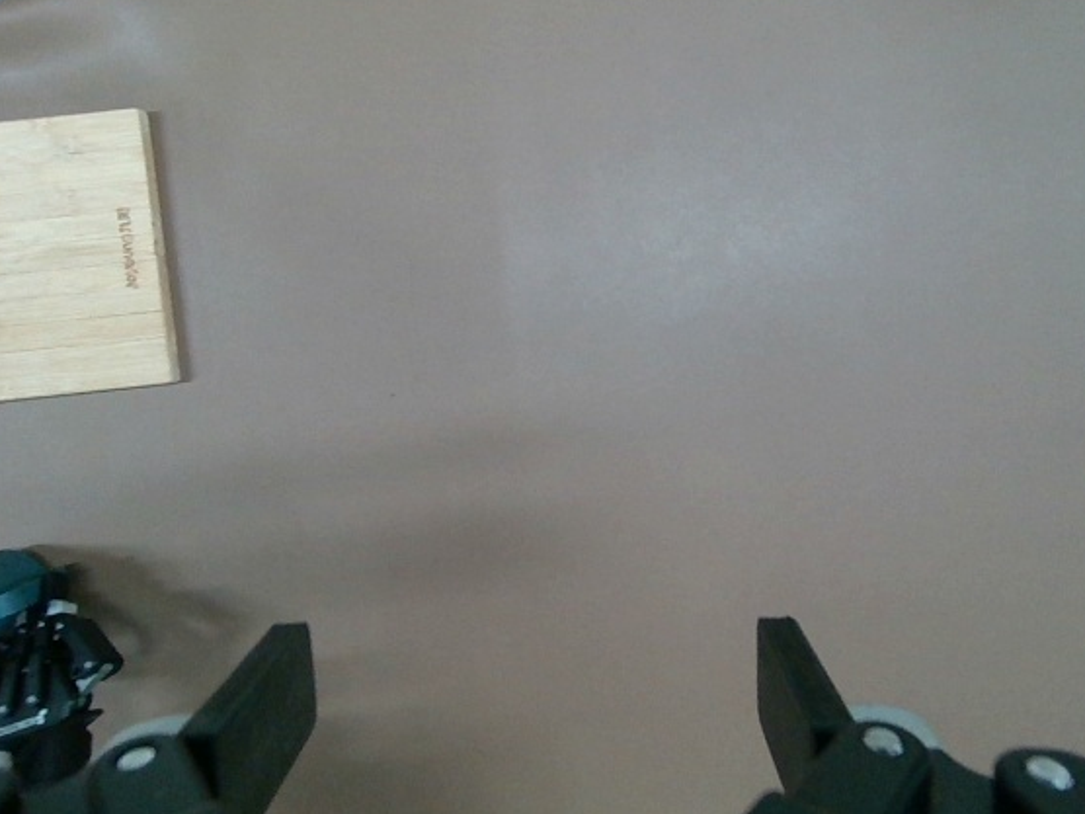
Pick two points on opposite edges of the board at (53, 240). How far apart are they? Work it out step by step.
True size ≈ 23.6 cm
Edges: (41, 120), (70, 394)
Size in pixels = √((70 - 41)² + (394 - 120)²) = 276 px
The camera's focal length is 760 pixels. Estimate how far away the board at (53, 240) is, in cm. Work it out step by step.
Distance = focal length × true size / size in pixels = 760 × 23.6 / 276 = 65.0 cm
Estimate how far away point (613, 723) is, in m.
0.680
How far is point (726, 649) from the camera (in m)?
0.676
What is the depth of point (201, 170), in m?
0.657
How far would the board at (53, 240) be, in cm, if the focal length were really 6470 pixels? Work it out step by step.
Distance = focal length × true size / size in pixels = 6470 × 23.6 / 276 = 553.2 cm
